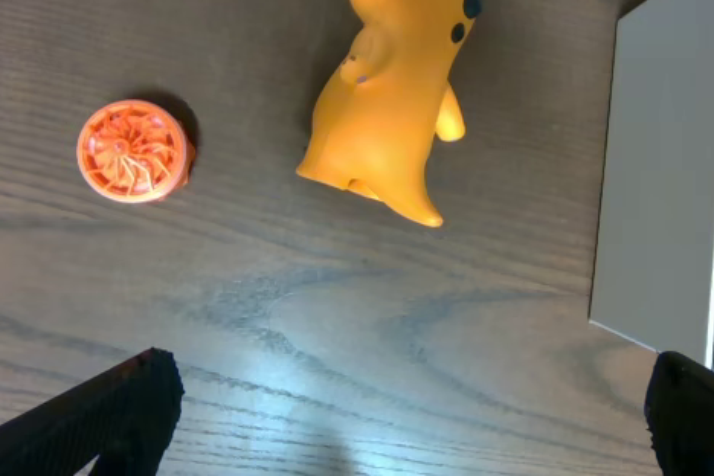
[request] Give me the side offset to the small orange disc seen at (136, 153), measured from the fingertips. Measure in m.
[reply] Something like 0.135 m to the left.
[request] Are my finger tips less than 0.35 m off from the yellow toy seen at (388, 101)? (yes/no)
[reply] Yes
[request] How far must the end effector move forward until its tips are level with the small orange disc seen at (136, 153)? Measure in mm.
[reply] Roughly 160 mm.
